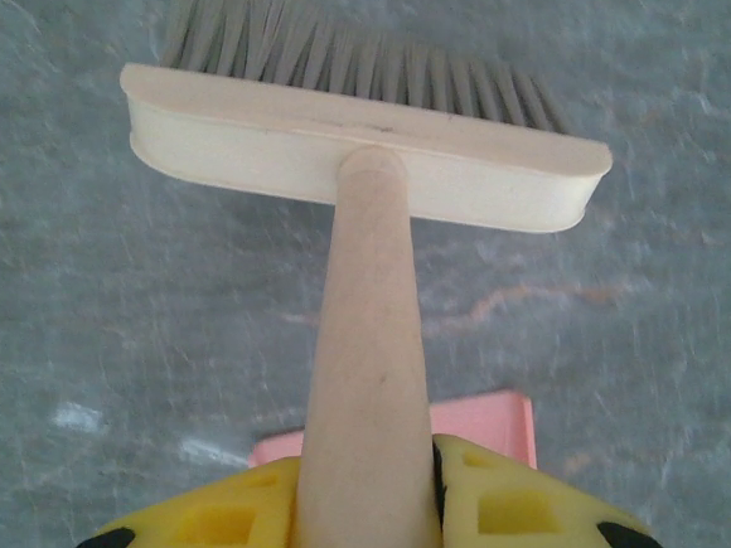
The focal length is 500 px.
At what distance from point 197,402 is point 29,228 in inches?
4.14

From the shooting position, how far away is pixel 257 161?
0.149 m

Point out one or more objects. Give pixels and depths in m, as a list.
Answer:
- brush [367,170]: 0.140 m

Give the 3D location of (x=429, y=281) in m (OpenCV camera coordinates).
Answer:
(0.031, 0.004, 0.240)

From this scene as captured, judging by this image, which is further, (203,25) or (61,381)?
(61,381)

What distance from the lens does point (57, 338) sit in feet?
0.711

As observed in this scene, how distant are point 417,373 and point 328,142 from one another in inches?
3.15

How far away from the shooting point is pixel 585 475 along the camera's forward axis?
0.283 m

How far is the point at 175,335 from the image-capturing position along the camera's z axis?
0.225 m

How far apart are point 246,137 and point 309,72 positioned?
0.050 meters

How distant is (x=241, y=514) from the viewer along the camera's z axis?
71 millimetres

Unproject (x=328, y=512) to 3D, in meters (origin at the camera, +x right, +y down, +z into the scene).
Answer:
(-0.005, 0.034, 0.070)

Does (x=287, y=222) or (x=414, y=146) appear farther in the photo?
(x=287, y=222)

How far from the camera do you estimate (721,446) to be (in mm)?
294

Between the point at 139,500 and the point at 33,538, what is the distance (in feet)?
0.175

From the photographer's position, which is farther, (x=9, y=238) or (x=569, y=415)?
(x=569, y=415)

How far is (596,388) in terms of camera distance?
27.0 centimetres

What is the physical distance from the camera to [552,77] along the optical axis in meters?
0.227
